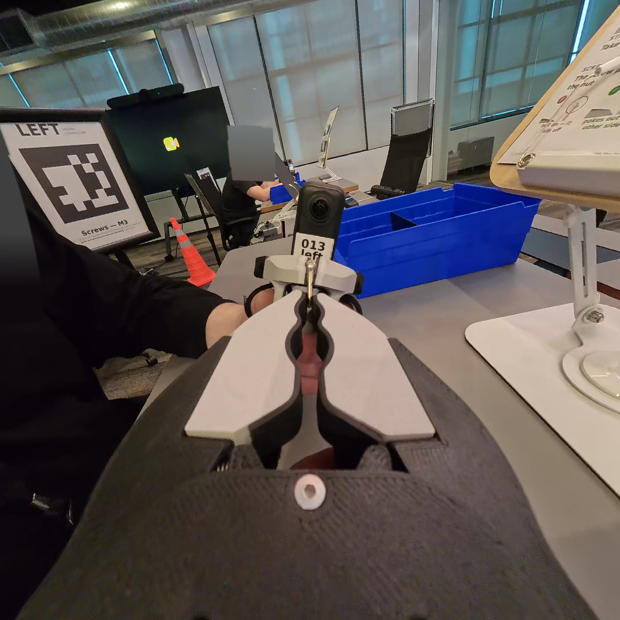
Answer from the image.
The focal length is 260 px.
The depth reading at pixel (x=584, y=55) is 9.1 inches.
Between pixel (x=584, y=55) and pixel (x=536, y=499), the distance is 14.4 inches.
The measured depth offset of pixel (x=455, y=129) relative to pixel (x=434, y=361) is 169.5 inches.
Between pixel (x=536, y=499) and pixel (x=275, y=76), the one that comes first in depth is pixel (x=536, y=499).
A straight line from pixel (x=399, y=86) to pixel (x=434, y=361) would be 227.1 inches long.
